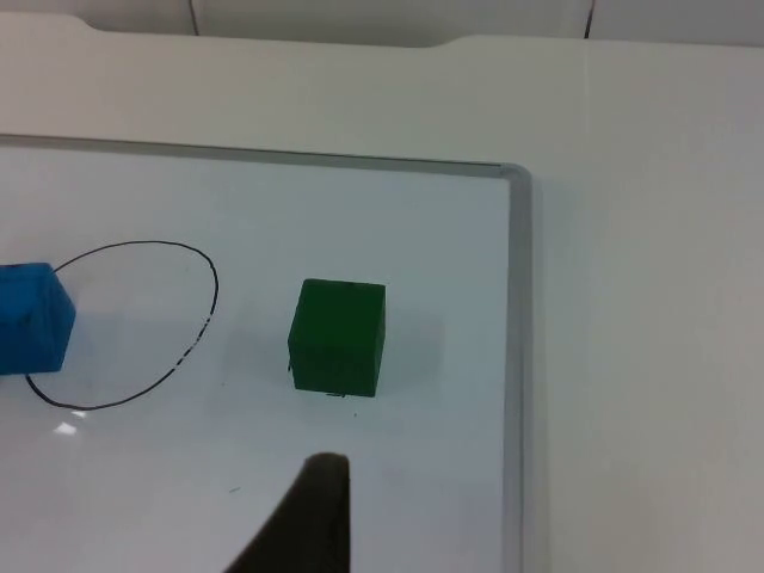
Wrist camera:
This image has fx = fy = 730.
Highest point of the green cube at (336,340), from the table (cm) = 5.3
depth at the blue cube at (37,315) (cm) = 42.7
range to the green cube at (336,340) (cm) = 39.3
